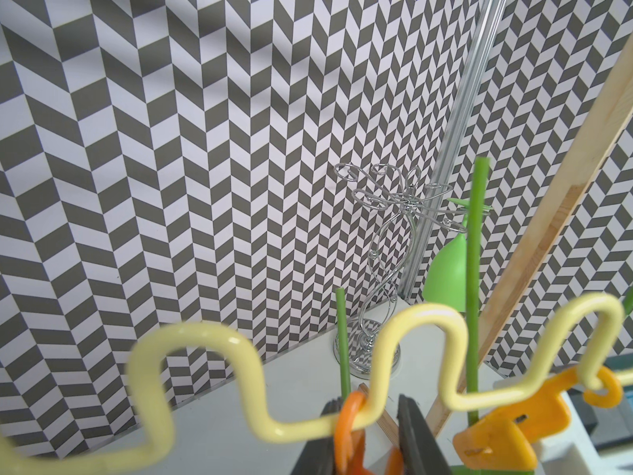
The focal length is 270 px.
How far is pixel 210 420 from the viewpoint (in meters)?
0.409

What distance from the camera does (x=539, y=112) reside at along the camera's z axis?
451 mm

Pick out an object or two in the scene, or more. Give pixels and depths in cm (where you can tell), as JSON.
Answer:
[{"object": "small orange clothespin", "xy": [344, 428], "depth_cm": 7.1}, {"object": "yellow-orange clothespin", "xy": [493, 444]}, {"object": "tall wooden rack", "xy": [560, 214], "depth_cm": 19.0}]

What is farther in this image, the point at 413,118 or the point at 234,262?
the point at 413,118

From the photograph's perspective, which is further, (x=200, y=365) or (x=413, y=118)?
(x=413, y=118)

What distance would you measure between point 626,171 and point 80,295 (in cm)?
76.7

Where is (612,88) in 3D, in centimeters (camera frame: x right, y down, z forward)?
(20.7, -9.9, 16.3)

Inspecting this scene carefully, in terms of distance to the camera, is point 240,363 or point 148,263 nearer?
point 240,363

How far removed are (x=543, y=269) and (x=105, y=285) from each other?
700 mm

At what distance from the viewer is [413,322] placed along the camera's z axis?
2.65 inches

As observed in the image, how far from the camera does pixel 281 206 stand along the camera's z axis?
1.329 feet

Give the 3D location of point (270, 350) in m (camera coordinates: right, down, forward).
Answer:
(-0.083, 0.204, 0.515)

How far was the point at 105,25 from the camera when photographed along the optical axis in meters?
0.244

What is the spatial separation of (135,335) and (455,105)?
2.159 ft

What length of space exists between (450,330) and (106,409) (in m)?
0.467

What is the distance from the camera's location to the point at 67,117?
0.255 metres

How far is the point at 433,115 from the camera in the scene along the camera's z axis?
514 millimetres

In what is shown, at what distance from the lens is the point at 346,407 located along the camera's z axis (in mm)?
75
